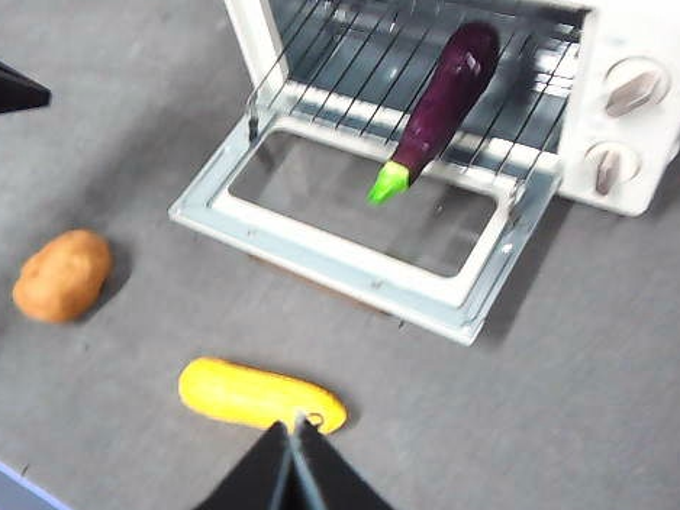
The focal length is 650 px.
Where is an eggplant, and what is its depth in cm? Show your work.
Pixel: (464, 70)
Opposite edges: (400, 191), (486, 25)
Size in the image = √((486 - 400)² + (191 - 25)²) = 187 px
True size ≈ 14.3 cm
Distance from the camera = focal length · true size / size in the image = 650 · 14.3 / 187 = 49.7 cm
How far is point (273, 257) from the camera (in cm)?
53.9
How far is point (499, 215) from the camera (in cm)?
51.4
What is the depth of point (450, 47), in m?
0.49
